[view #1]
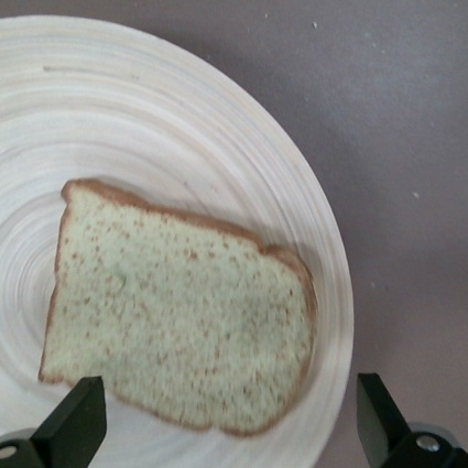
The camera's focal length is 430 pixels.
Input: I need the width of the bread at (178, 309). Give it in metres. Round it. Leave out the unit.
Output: 0.13
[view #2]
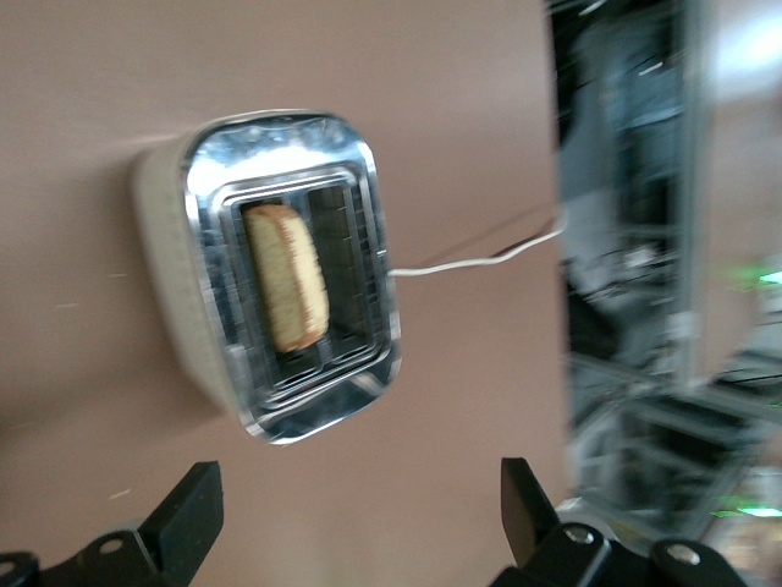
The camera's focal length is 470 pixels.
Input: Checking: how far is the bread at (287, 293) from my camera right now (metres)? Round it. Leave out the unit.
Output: 0.32
